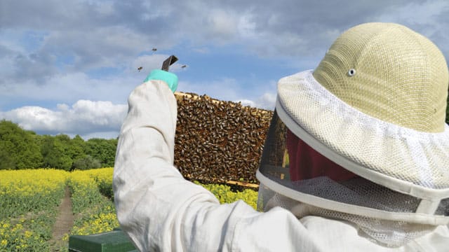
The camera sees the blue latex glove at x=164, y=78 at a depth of 6.0 feet.
